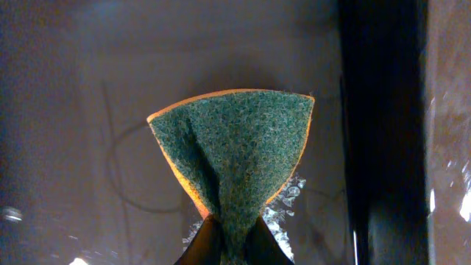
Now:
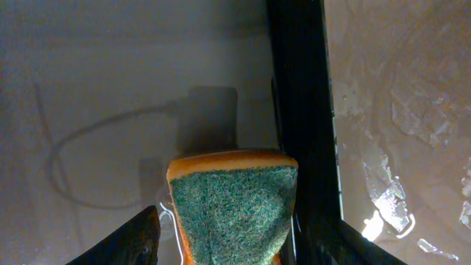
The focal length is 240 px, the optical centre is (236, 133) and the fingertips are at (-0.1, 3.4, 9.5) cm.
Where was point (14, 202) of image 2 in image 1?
[78, 190]
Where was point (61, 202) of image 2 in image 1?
[117, 196]
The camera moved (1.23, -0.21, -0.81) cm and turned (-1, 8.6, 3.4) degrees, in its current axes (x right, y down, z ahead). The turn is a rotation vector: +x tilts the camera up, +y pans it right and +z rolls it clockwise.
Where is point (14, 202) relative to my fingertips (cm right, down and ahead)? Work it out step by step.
Match in image 1: (78, 190)
Lens distortion: small
Corrected for the turn = (78, 190) rotated by (1, -8.6, -3.4) degrees = (25, 204)
Disparity in x = 25 - 14 = 11 px
Pixels from centre = 25 - 236 = -211 px
Depth = (focal length * move right - pixels from centre * move ahead) / disparity = (240 * 1.23 - (-211) * (-0.81)) / 11 = (295.2 - 170.91) / 11 = 124.29 / 11 = 11.3 cm
Right of the camera: about -10.6 cm
Down from the camera: about 3.3 cm
Offset = (right, down, depth) - fingertips = (-10.6, 3.3, 11.3) - (-0.1, 3.4, 9.5) = (-10.5, -0.1, 1.8) cm
Between the fingers? no
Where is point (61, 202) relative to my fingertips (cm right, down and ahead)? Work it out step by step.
Match in image 1: (117, 196)
Lens distortion: small, but the parallax is too slight for a reliable depth
Depth by eye: about 11.0 cm
Right of the camera = (x - centre x) * depth / focal length = (61 - 236) * 11.0 / 240 = -8.0 cm
Down from the camera = (y - centre y) * depth / focal length = (202 - 133) * 11.0 / 240 = 3.2 cm
Offset = (right, down, depth) - fingertips = (-8.0, 3.2, 11.0) - (-0.1, 3.4, 9.5) = (-7.9, -0.2, 1.5) cm
Between the fingers? no
